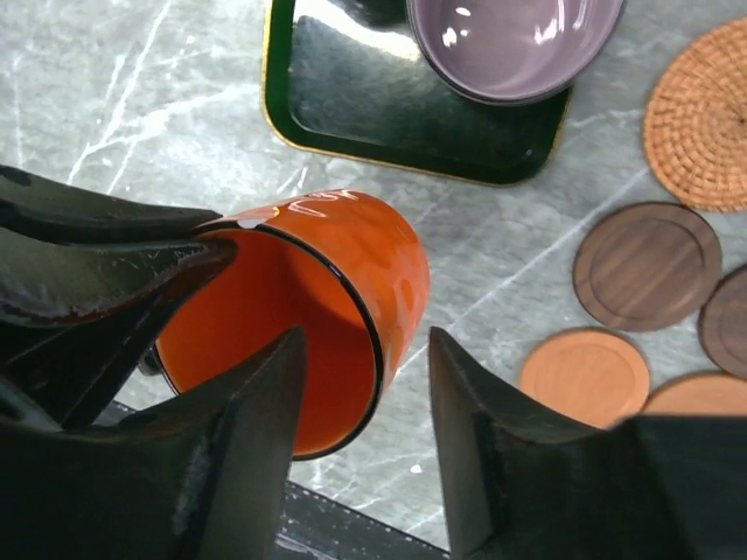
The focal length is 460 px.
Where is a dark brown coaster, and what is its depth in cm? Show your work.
Pixel: (646, 267)
Edges: (573, 266), (721, 266)
Size in the image = 721 − 573 = 148 px
Physical size ≈ 9.0 cm
Depth = focal length × physical size ÷ size in the image = 460 × 9.0 ÷ 148 = 28.0 cm
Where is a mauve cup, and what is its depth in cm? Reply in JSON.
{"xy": [514, 41], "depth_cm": 26.5}
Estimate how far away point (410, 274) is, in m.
0.179
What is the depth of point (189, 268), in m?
0.142
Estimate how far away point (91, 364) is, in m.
0.122
